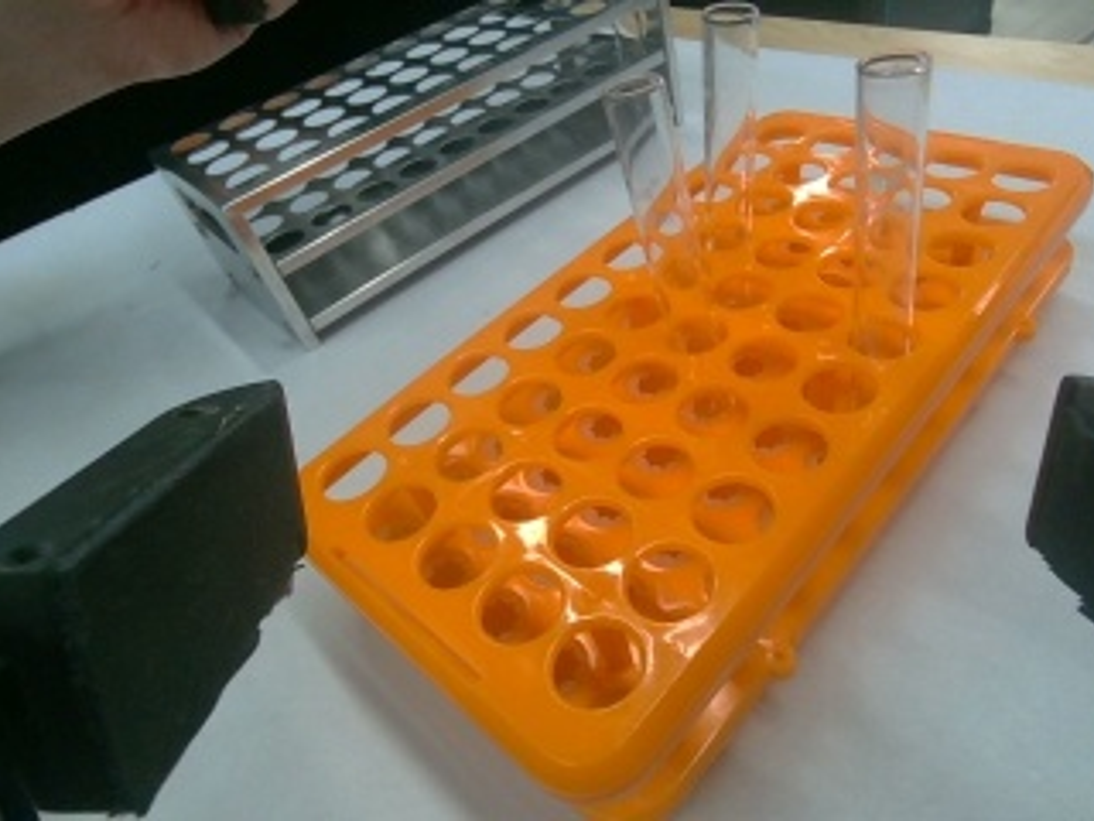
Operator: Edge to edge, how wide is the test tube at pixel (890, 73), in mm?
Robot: 13 mm
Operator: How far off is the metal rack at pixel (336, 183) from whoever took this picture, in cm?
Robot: 32.3 cm
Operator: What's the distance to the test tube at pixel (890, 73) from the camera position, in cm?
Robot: 15.4 cm
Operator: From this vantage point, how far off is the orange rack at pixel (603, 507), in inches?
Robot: 6.9 in
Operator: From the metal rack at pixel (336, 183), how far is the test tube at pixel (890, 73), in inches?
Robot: 9.7 in
